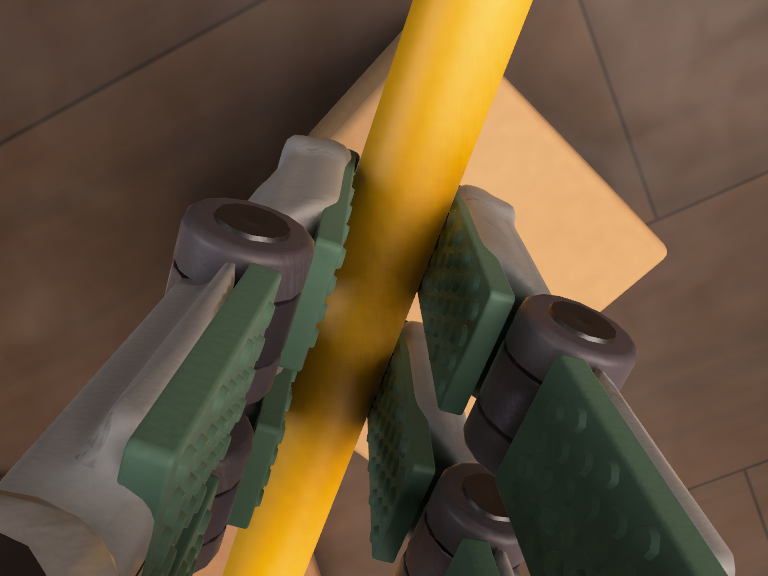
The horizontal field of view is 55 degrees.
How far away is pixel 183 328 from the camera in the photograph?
6.4 centimetres

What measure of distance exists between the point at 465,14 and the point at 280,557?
0.112 meters

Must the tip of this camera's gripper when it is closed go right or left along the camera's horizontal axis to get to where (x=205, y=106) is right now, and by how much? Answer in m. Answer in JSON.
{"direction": "left", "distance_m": 0.052}

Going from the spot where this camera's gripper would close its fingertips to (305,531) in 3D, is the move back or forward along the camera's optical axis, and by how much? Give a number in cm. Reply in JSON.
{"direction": "forward", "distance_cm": 2.2}

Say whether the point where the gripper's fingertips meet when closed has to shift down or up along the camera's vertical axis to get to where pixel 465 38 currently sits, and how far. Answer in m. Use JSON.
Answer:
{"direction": "up", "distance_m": 0.044}

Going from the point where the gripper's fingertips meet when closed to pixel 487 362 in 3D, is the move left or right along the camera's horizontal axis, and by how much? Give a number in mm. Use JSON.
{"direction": "right", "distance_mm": 19}

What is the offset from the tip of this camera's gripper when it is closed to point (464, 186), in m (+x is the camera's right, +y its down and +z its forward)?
(0.019, -0.025, 0.003)

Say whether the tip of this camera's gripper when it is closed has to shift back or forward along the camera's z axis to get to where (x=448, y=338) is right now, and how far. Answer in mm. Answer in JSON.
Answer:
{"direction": "back", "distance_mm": 23}

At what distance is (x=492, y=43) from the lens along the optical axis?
0.109m

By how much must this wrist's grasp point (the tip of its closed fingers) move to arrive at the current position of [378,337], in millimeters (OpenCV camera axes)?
(3, 2, 2)

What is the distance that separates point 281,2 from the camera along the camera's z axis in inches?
8.57

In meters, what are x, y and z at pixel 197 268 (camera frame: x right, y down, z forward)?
(-0.021, -0.002, 0.081)

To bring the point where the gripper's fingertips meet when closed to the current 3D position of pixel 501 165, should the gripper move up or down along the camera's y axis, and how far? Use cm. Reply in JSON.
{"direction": "up", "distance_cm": 3.8}

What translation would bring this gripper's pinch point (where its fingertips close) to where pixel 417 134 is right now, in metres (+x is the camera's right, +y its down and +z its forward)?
(0.009, -0.031, -0.014)

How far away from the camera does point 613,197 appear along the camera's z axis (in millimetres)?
194

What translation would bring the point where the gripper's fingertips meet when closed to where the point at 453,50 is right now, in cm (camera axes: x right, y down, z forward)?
(1.4, -4.2, -2.0)

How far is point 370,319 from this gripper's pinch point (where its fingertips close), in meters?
0.002

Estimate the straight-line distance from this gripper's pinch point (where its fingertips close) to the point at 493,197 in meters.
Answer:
0.033
